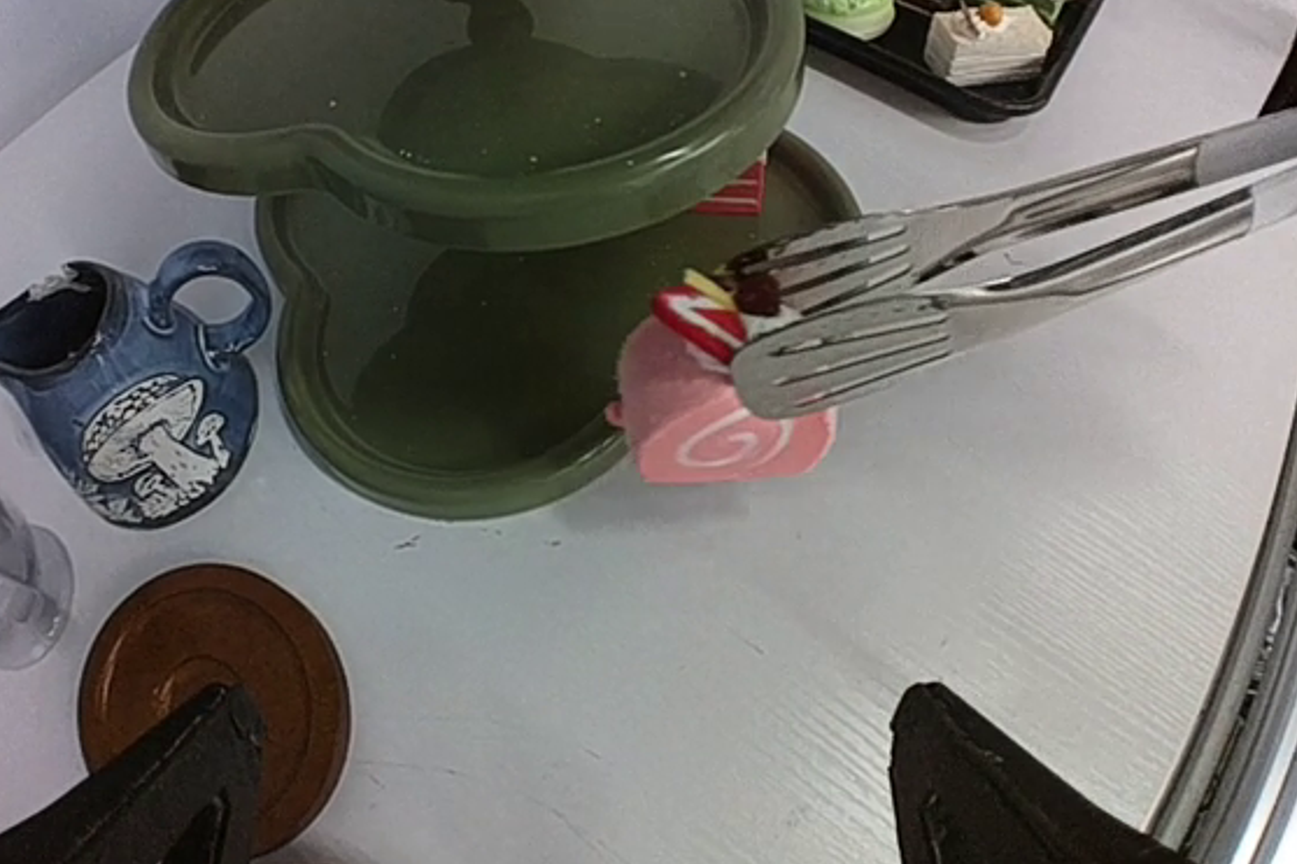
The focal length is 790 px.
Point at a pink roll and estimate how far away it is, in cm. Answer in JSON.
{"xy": [683, 418], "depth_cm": 21.1}
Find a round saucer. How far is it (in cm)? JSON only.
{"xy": [201, 627], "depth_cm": 25.2}
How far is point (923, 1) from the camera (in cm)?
40.4
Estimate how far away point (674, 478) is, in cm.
22.9
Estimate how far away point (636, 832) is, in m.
0.213
